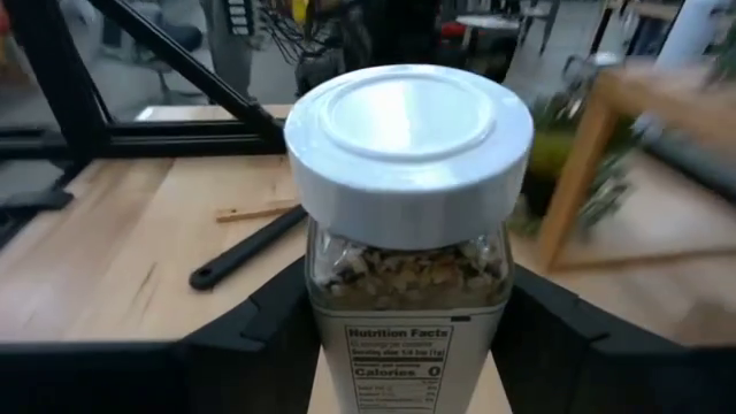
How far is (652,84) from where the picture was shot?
0.690 feet

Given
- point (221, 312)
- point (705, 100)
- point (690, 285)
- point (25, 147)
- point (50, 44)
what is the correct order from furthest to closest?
point (25, 147), point (50, 44), point (690, 285), point (221, 312), point (705, 100)

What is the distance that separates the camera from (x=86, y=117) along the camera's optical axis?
43.1 cm

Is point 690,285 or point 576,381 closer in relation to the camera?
point 576,381

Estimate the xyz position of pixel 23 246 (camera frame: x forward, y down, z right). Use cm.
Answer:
(32.2, 3.5, -29.8)

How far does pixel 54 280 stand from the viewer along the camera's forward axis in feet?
0.955

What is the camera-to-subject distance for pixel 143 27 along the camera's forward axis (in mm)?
388

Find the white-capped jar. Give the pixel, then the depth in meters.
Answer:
(408, 207), 0.058 meters

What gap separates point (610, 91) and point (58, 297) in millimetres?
413

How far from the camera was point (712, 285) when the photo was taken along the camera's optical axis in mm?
313

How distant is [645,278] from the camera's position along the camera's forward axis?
0.316 meters

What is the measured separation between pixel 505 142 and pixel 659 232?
410mm

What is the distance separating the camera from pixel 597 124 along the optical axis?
250 mm

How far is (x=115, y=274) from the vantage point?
29.9 centimetres

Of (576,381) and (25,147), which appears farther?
(25,147)

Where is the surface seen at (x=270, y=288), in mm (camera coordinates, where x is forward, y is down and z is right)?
(78, 17, -20)
